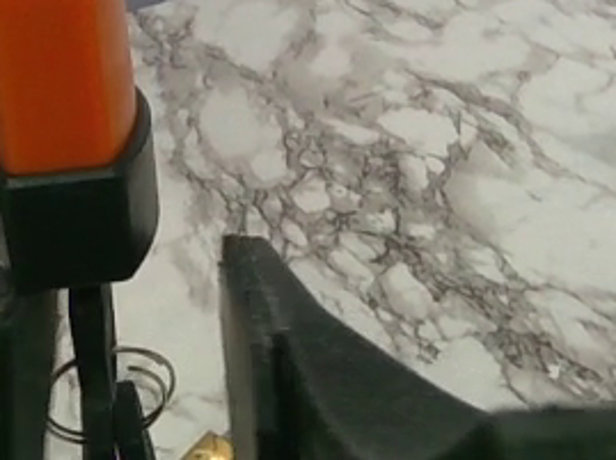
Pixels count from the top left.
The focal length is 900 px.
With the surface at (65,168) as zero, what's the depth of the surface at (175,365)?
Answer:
Around 14.0 in
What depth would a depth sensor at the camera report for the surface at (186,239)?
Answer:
Around 20.9 in
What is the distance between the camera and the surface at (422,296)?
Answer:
Around 19.4 in
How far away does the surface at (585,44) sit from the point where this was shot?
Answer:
Around 26.3 in
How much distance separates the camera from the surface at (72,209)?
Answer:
Around 4.3 in
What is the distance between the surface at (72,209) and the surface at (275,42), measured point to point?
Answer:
Around 23.6 in
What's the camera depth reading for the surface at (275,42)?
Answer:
Around 27.2 in
